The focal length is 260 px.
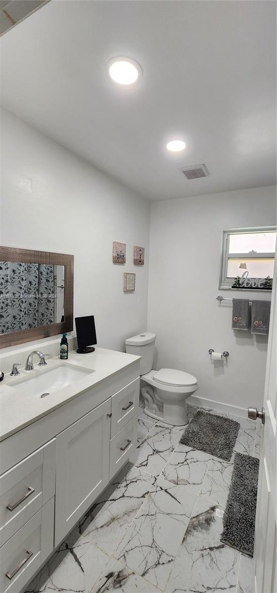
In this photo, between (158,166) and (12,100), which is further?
(158,166)

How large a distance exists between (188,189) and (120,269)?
3.52ft

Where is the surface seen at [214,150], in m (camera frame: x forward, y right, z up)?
(1.83, 0.54, 1.04)

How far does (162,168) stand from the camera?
7.07 feet

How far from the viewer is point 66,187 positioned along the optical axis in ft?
6.17

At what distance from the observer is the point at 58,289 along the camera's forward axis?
1869 mm

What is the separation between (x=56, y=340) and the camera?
188cm

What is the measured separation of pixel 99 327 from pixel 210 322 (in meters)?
1.25

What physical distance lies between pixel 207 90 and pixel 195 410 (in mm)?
2770

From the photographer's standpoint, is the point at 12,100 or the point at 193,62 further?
the point at 12,100

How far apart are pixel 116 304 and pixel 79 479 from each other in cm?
151

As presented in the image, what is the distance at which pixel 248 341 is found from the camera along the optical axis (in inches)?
104

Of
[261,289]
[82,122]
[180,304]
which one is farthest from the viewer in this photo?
[180,304]

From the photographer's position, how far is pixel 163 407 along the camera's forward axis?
260 cm

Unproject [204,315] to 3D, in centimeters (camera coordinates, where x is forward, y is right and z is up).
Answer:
(285, 73, -21)

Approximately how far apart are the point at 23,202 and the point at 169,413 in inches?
87.3

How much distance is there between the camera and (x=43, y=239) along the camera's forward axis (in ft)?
5.67

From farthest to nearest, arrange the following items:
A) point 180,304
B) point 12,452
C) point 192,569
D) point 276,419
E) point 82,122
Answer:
point 180,304 > point 82,122 > point 192,569 > point 12,452 > point 276,419

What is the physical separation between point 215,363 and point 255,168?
6.28ft

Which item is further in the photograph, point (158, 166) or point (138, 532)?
point (158, 166)

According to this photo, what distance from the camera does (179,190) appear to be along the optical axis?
268 centimetres

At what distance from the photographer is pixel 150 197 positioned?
9.69 feet

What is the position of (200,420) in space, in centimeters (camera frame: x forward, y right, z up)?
(261, 63, -125)
